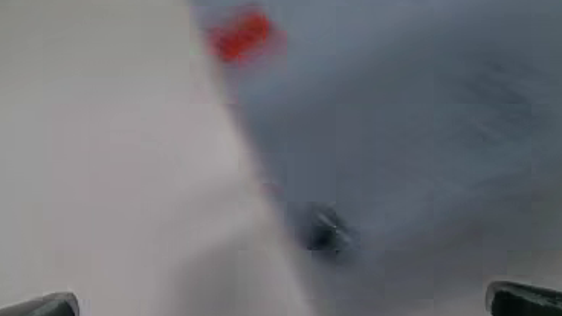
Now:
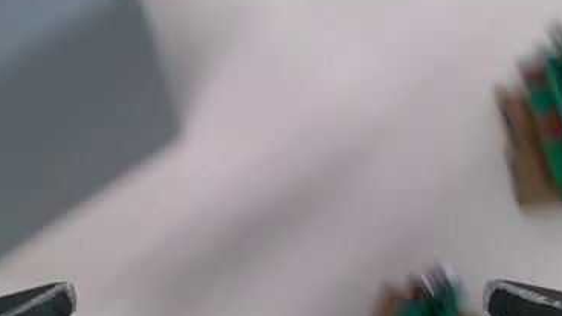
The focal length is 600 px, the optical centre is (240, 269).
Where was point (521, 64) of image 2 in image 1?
out of view
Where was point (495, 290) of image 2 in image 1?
on the gripper
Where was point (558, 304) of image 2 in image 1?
on the gripper
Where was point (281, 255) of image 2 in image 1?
out of view
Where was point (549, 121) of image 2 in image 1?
out of view
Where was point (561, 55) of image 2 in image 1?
out of view
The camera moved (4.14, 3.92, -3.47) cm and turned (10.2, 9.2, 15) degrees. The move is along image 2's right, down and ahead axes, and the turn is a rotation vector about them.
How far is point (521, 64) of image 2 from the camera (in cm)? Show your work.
Match in image 1: out of view, so can't triangulate
Depth ~ 17.2 cm
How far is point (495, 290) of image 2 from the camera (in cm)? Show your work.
Match in image 1: it moves with the camera, so can't triangulate
Depth ~ 10.2 cm
